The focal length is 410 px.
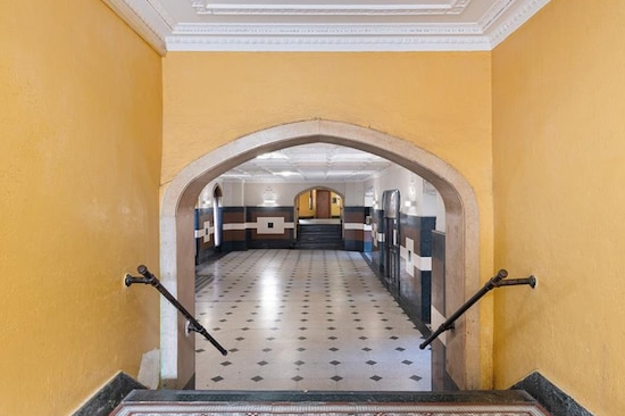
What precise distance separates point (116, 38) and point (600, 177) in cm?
299

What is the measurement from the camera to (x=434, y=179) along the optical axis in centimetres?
360

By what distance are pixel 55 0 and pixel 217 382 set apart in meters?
4.64

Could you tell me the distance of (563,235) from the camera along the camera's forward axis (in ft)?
7.82

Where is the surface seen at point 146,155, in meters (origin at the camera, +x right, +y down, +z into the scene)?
(-1.28, -0.41, 3.13)

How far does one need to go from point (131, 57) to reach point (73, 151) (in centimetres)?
103

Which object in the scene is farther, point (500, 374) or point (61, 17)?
point (500, 374)

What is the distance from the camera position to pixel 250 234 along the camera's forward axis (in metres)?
18.7

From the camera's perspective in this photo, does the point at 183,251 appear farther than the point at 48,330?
Yes

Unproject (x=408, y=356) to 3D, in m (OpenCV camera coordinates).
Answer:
(1.42, 2.18, 6.00)

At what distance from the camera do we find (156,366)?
10.9 feet

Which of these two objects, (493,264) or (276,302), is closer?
(493,264)

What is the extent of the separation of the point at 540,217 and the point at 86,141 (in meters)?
2.82

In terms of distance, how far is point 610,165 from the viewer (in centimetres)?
198

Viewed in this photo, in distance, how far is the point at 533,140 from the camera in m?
2.69

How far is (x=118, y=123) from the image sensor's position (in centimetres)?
270

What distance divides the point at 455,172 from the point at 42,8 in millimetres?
2935

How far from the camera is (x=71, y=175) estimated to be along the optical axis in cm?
217

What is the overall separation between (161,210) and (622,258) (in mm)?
3117

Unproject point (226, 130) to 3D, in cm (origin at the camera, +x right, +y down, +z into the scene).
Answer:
(-72, -66, 342)

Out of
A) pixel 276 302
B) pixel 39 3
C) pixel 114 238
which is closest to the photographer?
pixel 39 3

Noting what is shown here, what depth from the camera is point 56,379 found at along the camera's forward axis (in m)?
2.06

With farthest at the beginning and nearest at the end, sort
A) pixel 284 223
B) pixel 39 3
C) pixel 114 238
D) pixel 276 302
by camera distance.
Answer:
pixel 284 223 > pixel 276 302 > pixel 114 238 > pixel 39 3
